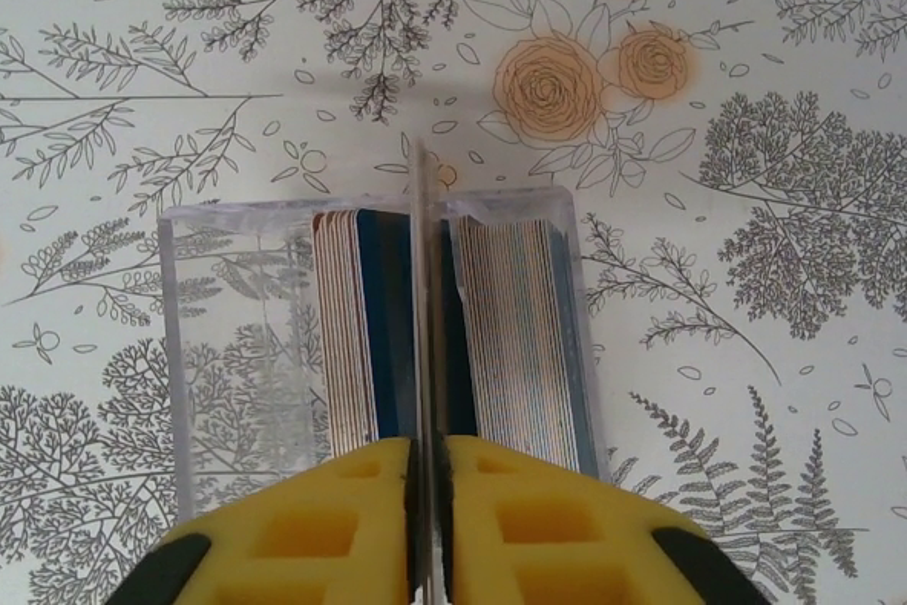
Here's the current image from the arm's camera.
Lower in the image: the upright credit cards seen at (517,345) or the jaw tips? the jaw tips
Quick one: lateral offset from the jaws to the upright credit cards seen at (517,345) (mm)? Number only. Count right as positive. 22
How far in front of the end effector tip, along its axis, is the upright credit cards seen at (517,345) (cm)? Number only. 5.0
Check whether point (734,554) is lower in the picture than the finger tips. yes
